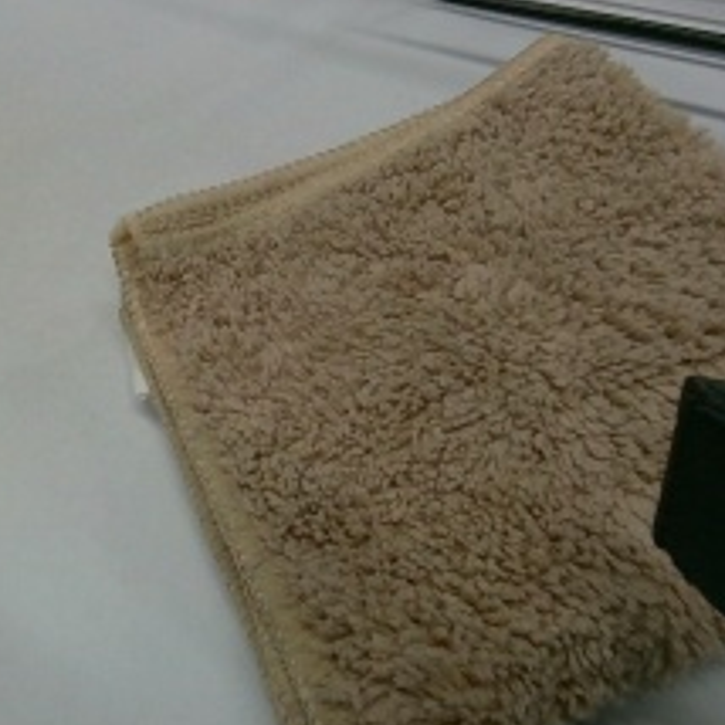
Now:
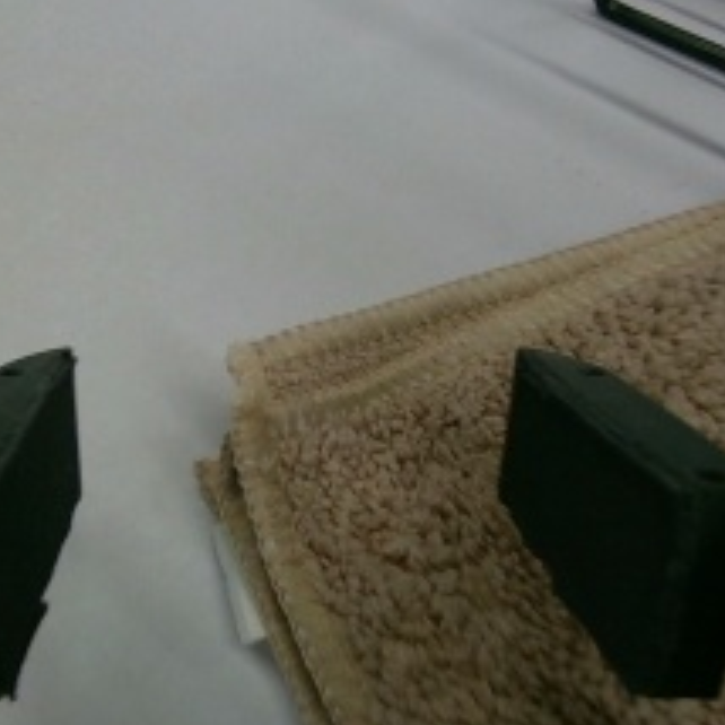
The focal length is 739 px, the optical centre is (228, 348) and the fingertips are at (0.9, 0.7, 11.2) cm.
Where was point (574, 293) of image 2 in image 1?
[366, 158]
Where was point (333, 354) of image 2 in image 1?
[190, 213]
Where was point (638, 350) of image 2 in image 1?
[403, 182]
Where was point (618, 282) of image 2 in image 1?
[395, 146]
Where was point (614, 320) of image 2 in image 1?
[389, 167]
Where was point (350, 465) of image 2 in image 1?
[202, 278]
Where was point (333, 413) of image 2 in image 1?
[188, 247]
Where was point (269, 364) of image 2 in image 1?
[144, 221]
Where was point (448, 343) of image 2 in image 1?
[275, 201]
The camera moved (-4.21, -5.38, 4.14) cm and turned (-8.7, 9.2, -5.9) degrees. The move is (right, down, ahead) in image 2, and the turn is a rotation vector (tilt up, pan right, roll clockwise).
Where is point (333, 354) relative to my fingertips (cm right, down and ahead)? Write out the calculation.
In image 1: (190, 213)
Lens distortion: small
Corrected for the turn = (190, 213) rotated by (8.7, -9.2, 5.9) degrees = (86, 79)
Disparity in y = 79 - 354 = -275 px
Pixels from centre = 79 - 348 = -269 px
Depth = (focal length * move down - pixels from centre * move ahead) / disparity = (739 * (-5.38) - (-269) * 4.14) / (-275) = (-3975.82 - (-1113.66)) / (-275) = -2862.16 / (-275) = 10.4 cm
Right of the camera = (x - centre x) * depth / focal length = (333 - 228) * 10.4 / 739 = 1.5 cm
Down from the camera = (y - centre y) * depth / focal length = (354 - 348) * 10.4 / 739 = 0.1 cm
From the fingertips = (right, down, depth) - fingertips = (1.5, 0.1, 10.4) - (0.9, 0.7, 11.2) = (0.6, -0.6, -0.8) cm
Between the fingers? yes
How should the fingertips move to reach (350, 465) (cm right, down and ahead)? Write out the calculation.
In image 1: (202, 278)
Lens distortion: small
Corrected for the turn = (202, 278) rotated by (8.7, -9.2, 5.9) degrees = (93, 151)
Disparity in y = 151 - 465 = -314 px
Pixels from centre = 151 - 348 = -197 px
Depth = (focal length * move down - pixels from centre * move ahead) / disparity = (739 * (-5.38) - (-197) * 4.14) / (-314) = (-3975.82 - (-815.58)) / (-314) = -3160.24 / (-314) = 10.1 cm
Right of the camera = (x - centre x) * depth / focal length = (350 - 228) * 10.1 / 739 = 1.7 cm
Down from the camera = (y - centre y) * depth / focal length = (465 - 348) * 10.1 / 739 = 1.6 cm
From the fingertips = (right, down, depth) - fingertips = (1.7, 1.6, 10.1) - (0.9, 0.7, 11.2) = (0.8, 0.9, -1.1) cm
Between the fingers? yes
